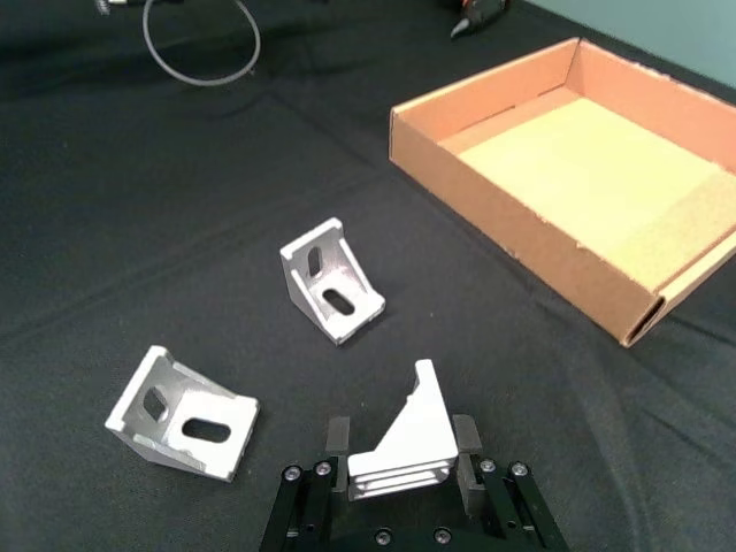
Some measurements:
Q: Looking at this photo, would you say the surface at column 560, row 131 is nearer to the camera than the surface at column 263, row 207? Return JSON.
A: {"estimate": false}
Q: How much distance separates the camera from the surface at column 219, row 198 (cm)? Return JSON.
A: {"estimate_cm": 30.2}
Q: Depth to the tan cardboard box at column 506, row 246, please. Give it in cm. Return JSON.
A: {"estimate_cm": 27.3}
Q: The tan cardboard box at column 506, row 246 to the surface at column 560, row 84, how far (cm)? Return JSON.
A: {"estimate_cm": 21.7}
Q: Give an estimate of the distance between the surface at column 584, row 166 and the surface at column 546, row 237. Give it in cm. Return JSON.
A: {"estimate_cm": 12.2}
